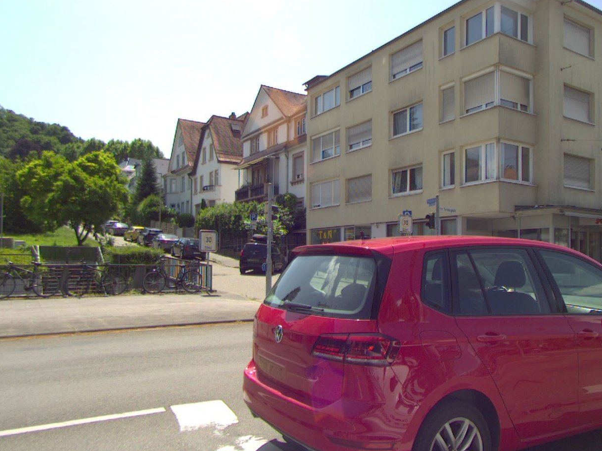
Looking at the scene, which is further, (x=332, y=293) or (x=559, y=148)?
(x=559, y=148)

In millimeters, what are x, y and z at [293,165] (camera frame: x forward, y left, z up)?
(40115, 568, 4636)

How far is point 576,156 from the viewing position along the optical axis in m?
22.3

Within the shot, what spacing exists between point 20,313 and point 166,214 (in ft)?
167

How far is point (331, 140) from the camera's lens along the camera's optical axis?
101 feet

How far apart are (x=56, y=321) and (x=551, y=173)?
771 inches

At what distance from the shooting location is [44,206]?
29.6m

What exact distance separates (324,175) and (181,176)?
39310 millimetres

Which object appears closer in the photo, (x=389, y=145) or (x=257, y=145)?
(x=389, y=145)

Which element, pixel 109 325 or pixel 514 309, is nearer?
pixel 514 309

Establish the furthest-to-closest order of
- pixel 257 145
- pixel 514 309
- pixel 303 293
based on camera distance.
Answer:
1. pixel 257 145
2. pixel 514 309
3. pixel 303 293

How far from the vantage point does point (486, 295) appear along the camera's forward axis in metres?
3.33

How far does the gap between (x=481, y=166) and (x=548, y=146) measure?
10.0ft

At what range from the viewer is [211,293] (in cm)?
1509

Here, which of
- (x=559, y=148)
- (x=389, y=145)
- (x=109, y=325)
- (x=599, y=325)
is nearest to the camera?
(x=599, y=325)

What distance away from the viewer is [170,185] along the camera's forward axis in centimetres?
6812

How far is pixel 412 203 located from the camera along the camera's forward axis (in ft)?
78.8

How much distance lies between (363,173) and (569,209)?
11.5 metres

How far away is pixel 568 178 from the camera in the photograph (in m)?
21.9

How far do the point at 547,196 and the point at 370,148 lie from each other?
966 cm

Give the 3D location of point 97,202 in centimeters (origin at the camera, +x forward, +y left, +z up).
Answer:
(3062, 1245, 135)

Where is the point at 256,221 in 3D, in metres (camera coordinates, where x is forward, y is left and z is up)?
(32.93, 3.00, 0.23)

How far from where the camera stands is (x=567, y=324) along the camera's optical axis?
3.31 m
